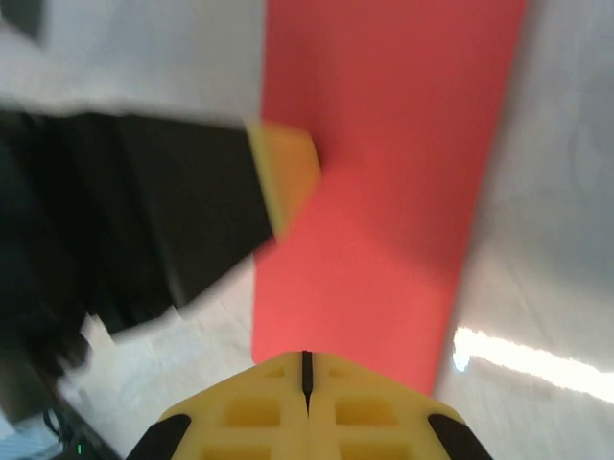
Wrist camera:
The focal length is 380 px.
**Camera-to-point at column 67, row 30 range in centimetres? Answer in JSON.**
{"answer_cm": 24.6}

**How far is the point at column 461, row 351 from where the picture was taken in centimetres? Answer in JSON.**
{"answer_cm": 12.5}

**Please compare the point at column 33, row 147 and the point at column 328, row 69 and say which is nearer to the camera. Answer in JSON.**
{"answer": "point at column 33, row 147"}

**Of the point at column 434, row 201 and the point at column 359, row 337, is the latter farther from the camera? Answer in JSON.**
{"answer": true}

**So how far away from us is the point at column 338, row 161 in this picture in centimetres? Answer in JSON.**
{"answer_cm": 13.8}

